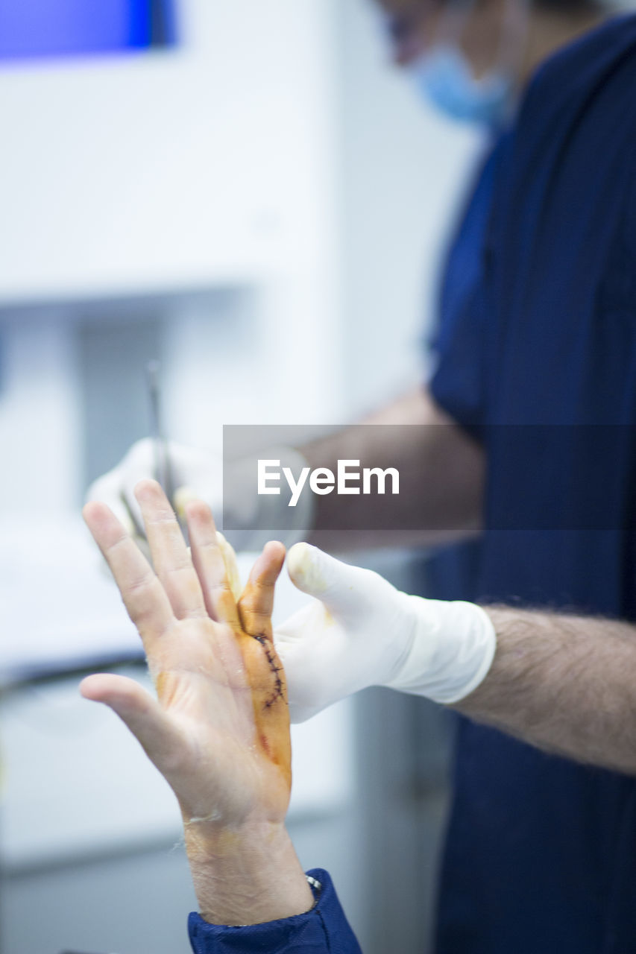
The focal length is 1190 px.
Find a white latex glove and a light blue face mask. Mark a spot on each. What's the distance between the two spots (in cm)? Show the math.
White latex glove: at (208, 490), depth ≈ 100.3 cm
Light blue face mask: at (462, 87), depth ≈ 132.9 cm
Offset across the image ≈ 51.5 cm
Depth offset = 132.9 - 100.3 = 32.6 cm
Straight-line distance = √(offset across the image² + depth offset²) = √(51.5² + 32.6²) = 61.0 cm
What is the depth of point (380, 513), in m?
1.104
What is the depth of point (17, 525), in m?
1.345
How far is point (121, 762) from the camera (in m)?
1.324
